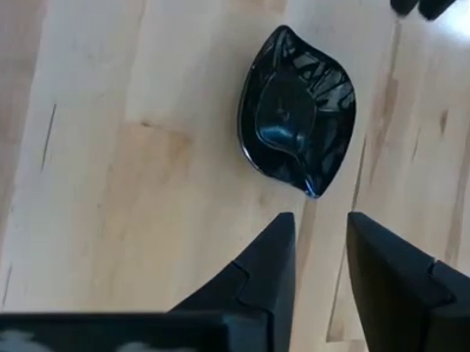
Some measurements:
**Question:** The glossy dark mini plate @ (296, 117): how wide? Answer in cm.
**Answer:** 8.1

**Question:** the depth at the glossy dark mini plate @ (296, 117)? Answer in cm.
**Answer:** 25.0

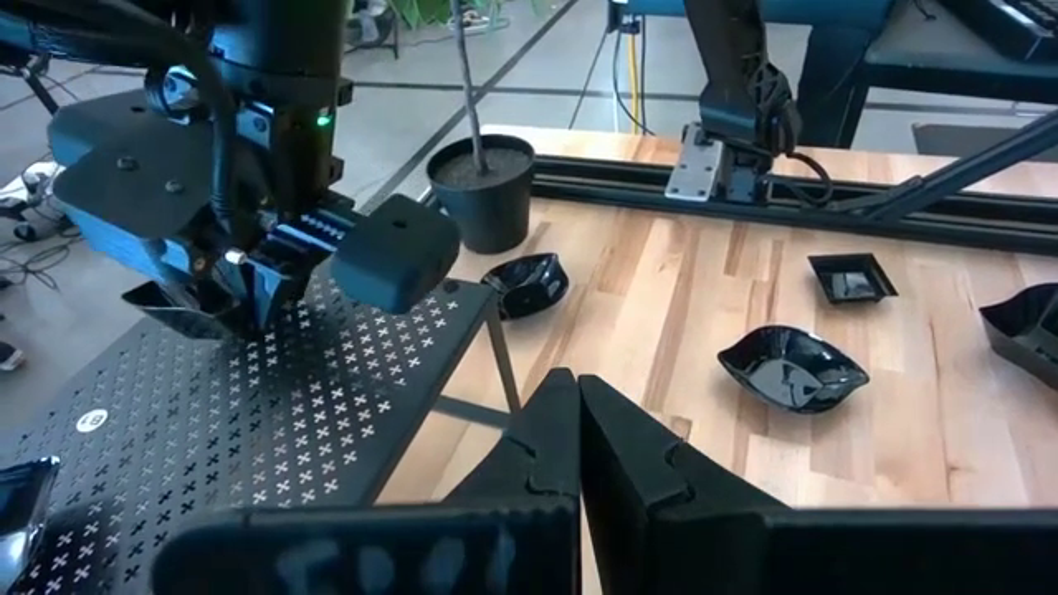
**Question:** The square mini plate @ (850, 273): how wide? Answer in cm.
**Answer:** 6.3

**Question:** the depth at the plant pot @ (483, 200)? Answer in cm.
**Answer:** 56.0

